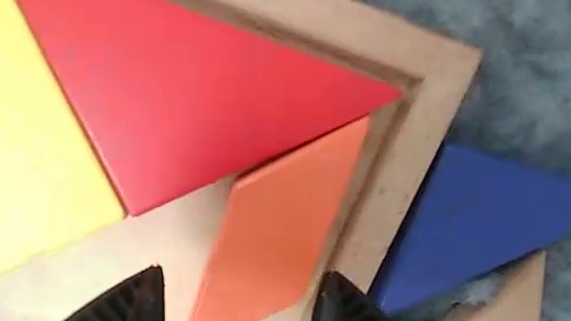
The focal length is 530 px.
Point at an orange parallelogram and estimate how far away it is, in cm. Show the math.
Pixel: (273, 231)
Opposite edges: (224, 216), (321, 254)
Size in pixels = √((321 - 224)² + (254 - 216)²) = 104 px
Real size ≈ 2.5 cm
Depth = focal length × real size / size in pixels = 530 × 2.5 / 104 = 12.7 cm
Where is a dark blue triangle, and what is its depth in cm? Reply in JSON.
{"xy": [479, 215], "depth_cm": 12.7}
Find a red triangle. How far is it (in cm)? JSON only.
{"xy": [174, 74], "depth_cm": 11.8}
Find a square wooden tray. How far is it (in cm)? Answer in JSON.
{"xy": [426, 66], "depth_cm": 11.7}
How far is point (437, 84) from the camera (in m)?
0.118
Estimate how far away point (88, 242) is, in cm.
13.9
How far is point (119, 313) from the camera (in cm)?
10.9
